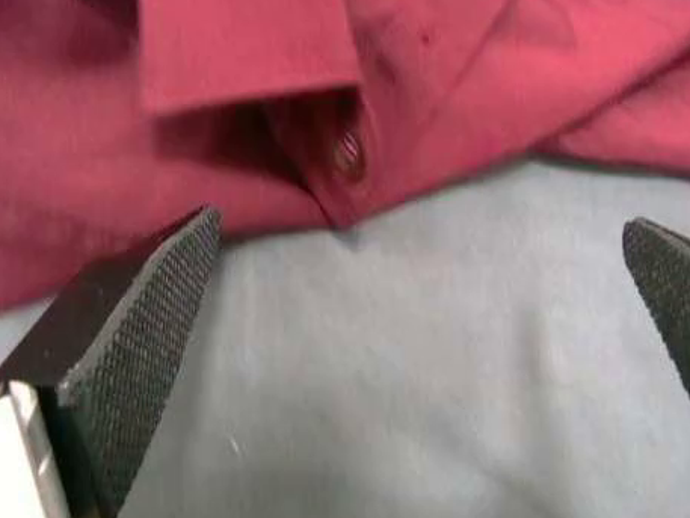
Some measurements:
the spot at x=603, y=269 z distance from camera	183 mm.
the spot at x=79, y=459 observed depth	76 mm.
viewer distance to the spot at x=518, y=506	154 mm.
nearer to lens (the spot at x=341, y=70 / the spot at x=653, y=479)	The spot at x=341, y=70.
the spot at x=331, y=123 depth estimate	146 mm.
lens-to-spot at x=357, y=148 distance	149 mm.
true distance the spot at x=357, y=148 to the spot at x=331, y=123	10 mm.
